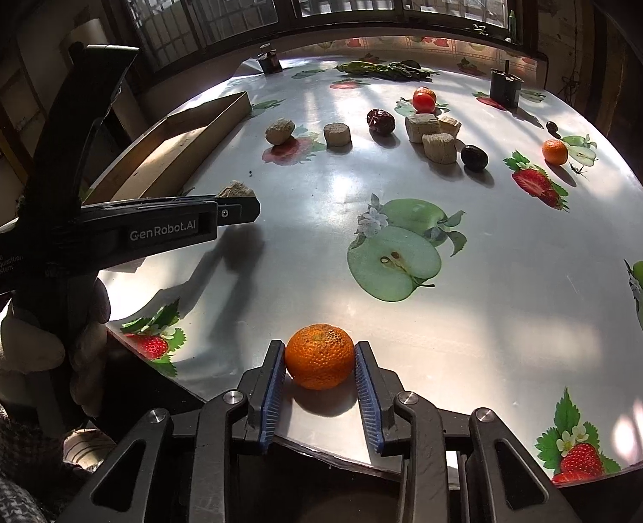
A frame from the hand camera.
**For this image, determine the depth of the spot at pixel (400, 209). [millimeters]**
184 millimeters

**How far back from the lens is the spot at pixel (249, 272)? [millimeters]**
172 millimeters

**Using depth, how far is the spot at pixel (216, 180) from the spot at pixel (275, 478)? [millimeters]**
269 millimeters

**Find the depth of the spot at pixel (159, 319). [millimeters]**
160 millimeters

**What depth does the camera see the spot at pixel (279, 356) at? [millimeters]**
105 millimeters

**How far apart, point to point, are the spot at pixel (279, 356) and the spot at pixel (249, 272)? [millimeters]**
81 millimeters

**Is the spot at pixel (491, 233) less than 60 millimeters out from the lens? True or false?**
false

